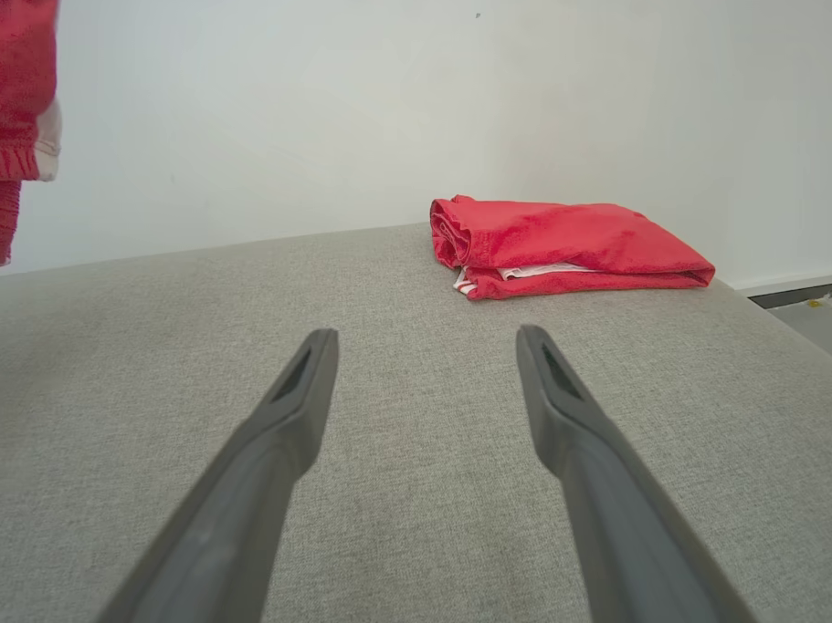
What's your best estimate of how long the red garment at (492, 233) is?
20.9 cm
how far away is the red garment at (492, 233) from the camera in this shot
33.1 cm
